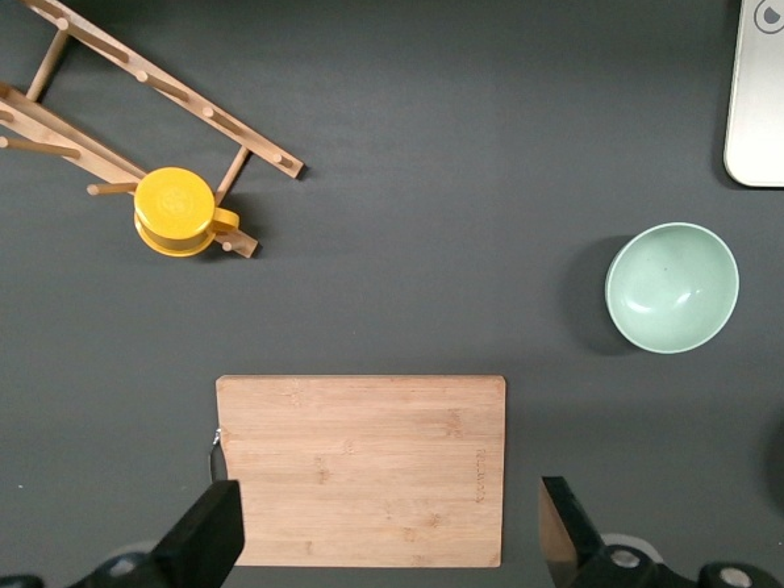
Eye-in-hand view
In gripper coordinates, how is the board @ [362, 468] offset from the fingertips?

63 mm to the left; 150 mm down; 416 mm forward

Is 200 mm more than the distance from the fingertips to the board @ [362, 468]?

no

